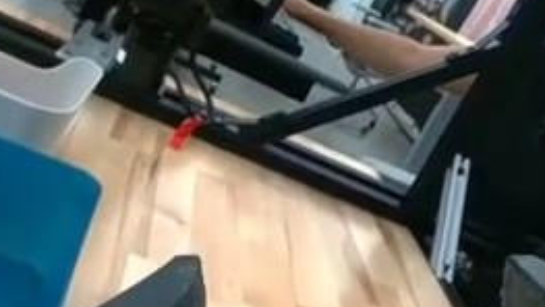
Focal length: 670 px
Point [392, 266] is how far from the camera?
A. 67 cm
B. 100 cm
A
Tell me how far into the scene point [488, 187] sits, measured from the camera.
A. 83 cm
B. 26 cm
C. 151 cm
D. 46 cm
A
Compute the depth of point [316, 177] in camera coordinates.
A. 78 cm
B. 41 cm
A
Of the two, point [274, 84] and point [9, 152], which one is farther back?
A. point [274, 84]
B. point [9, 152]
A
